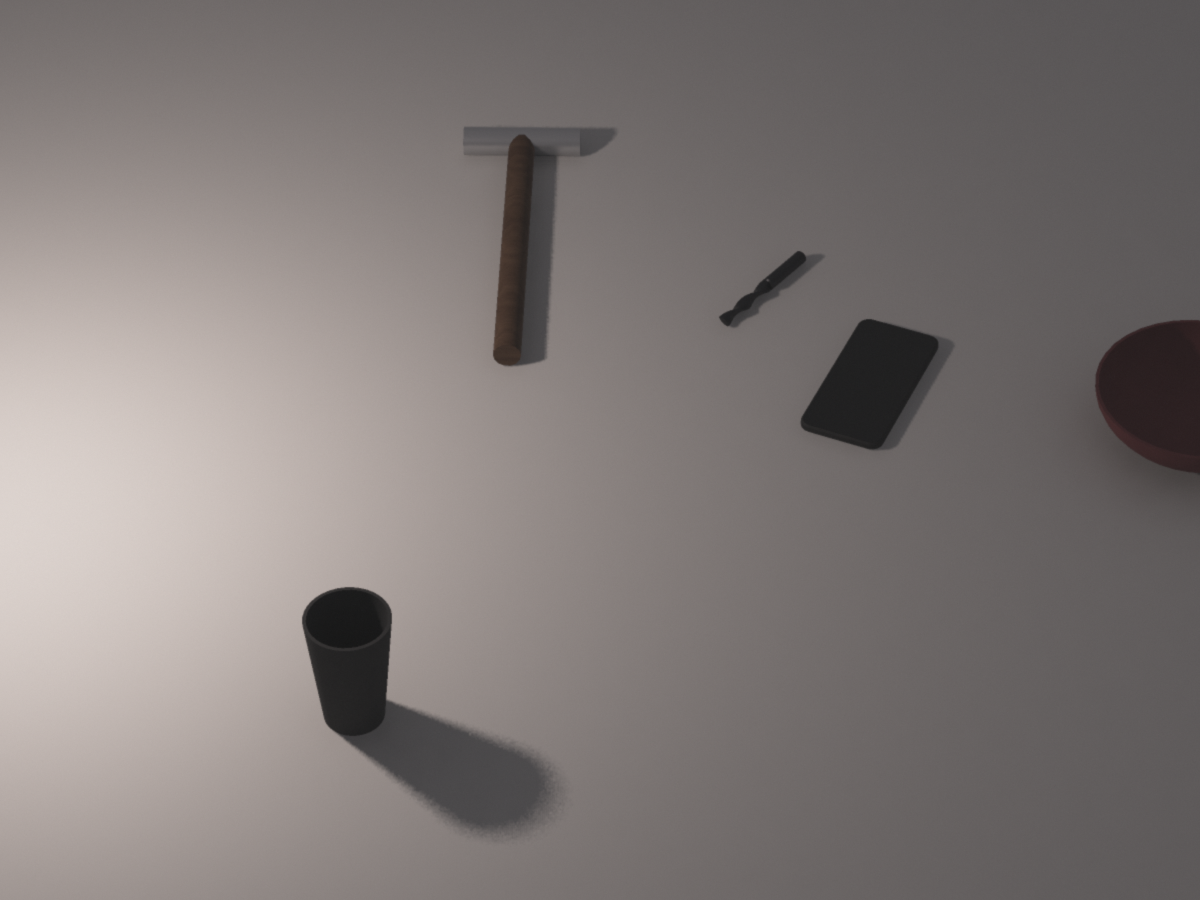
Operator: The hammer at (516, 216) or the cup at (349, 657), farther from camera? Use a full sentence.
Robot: Comparing the cup at (349, 657) and the hammer at (516, 216), the more distant object is the hammer.
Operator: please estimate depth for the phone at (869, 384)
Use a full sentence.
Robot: The z-distance from the camera to the phone at (869, 384) is 3.31 m.
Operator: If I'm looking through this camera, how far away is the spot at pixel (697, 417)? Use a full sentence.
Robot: The image puts the spot at pixel (697, 417) at a depth of 3.29 m.
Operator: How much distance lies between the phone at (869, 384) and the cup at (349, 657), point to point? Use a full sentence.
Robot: From the phone at (869, 384) to the cup at (349, 657) it is 0.61 m.
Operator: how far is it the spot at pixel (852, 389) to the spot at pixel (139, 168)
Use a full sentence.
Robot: The direct distance between the spot at pixel (852, 389) and the spot at pixel (139, 168) works out to 0.74 m.
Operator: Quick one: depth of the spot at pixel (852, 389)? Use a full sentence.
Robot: The estimated depth of the spot at pixel (852, 389) from the camera is 3.30 m.
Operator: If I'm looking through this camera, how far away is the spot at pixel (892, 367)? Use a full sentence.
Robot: From where the picture was taken, the spot at pixel (892, 367) is about 3.32 m away.
